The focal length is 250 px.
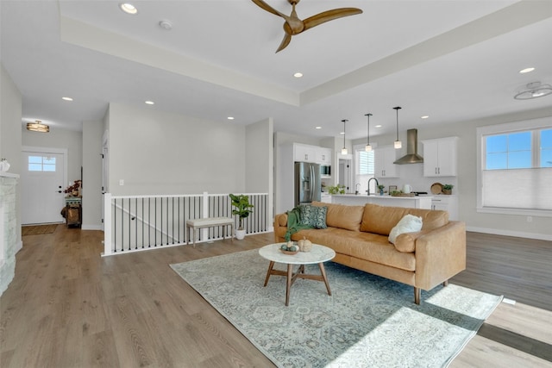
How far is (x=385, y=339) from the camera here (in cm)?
192

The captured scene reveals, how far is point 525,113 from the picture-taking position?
555 centimetres

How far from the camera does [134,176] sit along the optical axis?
529 centimetres

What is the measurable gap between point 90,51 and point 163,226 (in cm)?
370

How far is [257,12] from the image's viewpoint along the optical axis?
2717mm

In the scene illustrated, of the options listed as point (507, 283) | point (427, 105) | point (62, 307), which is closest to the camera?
point (62, 307)

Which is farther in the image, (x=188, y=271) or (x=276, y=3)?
(x=188, y=271)

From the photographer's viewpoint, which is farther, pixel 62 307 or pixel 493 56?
pixel 493 56

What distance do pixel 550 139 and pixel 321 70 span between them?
5.32 metres

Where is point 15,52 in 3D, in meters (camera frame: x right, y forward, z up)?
(-3.20, 3.12, 1.62)

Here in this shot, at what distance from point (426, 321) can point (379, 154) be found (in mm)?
6578

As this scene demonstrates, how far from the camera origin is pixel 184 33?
10.2 feet

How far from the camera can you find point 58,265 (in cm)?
364

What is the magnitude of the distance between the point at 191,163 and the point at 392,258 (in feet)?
16.1

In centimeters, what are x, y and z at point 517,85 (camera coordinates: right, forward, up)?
(387, 407, 158)

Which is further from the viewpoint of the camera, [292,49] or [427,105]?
[427,105]

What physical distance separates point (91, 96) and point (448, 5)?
18.1 feet

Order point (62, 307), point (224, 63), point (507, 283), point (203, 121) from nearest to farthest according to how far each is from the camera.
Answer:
1. point (62, 307)
2. point (507, 283)
3. point (224, 63)
4. point (203, 121)

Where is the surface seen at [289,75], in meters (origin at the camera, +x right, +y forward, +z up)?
(0.22, 4.26, 1.82)

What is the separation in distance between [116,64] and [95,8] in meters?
0.74

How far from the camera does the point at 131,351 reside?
180cm

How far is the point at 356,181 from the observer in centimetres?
875

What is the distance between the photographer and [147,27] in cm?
300
